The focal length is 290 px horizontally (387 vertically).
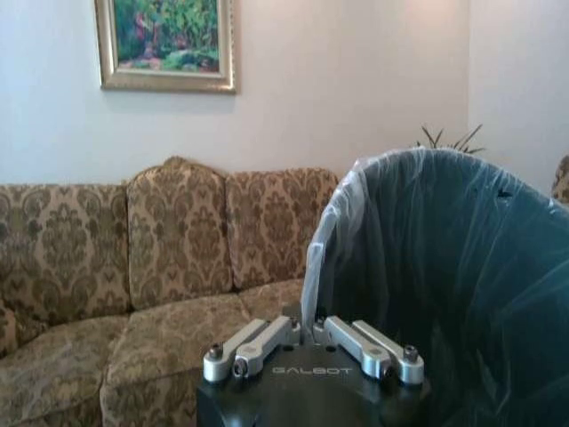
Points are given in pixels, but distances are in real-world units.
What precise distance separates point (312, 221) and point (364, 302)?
60.70 inches

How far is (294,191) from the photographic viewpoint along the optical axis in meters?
1.778

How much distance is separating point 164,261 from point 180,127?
0.673 metres

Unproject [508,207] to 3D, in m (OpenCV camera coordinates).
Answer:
(0.183, -0.005, 0.235)

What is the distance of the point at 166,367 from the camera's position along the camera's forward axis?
99.1 centimetres

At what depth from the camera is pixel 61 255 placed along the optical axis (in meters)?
1.377

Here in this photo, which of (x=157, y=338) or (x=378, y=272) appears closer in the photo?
(x=378, y=272)

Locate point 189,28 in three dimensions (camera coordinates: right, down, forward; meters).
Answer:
(-0.602, -0.884, 1.807)

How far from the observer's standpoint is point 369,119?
229.5 centimetres

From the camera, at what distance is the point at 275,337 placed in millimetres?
176

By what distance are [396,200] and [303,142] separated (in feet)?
6.279

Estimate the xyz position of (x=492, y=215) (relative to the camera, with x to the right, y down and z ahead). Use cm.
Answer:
(17.4, 0.0, 24.2)

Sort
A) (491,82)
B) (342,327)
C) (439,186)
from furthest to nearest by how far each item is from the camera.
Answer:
(491,82)
(439,186)
(342,327)

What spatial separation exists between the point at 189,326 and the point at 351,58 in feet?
6.074

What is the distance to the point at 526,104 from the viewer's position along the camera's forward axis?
7.420ft

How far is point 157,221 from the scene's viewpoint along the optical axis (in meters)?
1.544

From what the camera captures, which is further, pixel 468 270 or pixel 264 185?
pixel 264 185

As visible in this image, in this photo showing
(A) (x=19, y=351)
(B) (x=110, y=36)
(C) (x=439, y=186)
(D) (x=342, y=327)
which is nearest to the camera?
(D) (x=342, y=327)

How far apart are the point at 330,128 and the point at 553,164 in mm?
1677

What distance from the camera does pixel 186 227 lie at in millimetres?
1582

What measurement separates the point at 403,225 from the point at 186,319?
3.939 ft

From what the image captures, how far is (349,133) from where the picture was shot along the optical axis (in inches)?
88.25
